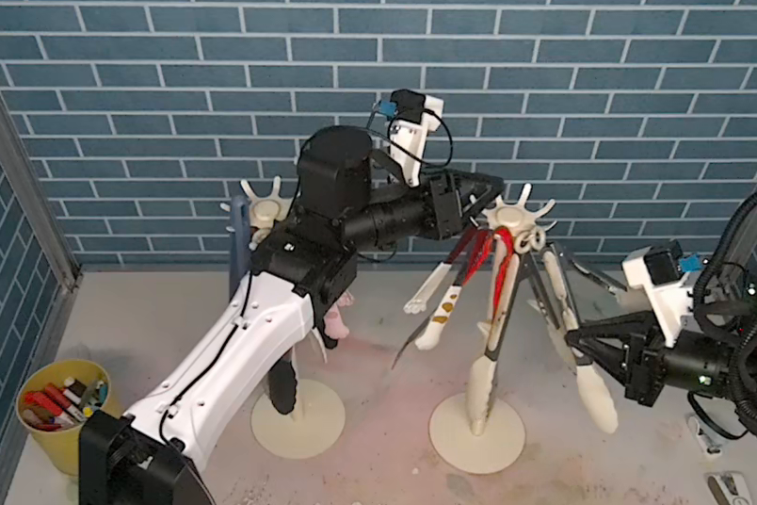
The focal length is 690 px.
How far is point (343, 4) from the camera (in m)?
0.910
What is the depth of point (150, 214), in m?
1.177
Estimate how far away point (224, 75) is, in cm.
98.7
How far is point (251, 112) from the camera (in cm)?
103.5
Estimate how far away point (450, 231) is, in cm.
69.7
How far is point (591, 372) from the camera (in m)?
0.732
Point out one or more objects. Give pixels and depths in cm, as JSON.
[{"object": "yellow cup", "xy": [56, 372], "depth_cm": 91.0}]
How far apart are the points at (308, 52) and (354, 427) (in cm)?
53.4
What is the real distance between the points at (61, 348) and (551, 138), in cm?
84.8
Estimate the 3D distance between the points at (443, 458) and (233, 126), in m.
0.588
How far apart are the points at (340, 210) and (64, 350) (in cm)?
68.6
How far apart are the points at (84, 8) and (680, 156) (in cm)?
89.9
